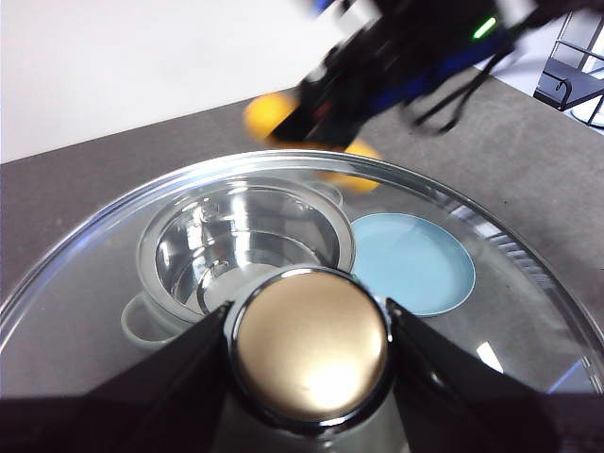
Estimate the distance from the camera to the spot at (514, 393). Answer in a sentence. The spot at (514, 393) is at a depth of 77 mm.
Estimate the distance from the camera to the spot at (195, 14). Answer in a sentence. The spot at (195, 14) is at a depth of 792 mm.
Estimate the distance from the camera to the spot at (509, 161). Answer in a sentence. The spot at (509, 161) is at a depth of 827 mm.
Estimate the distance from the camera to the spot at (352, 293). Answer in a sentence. The spot at (352, 293) is at a depth of 104 mm.
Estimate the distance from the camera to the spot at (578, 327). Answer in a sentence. The spot at (578, 327) is at a depth of 182 mm.
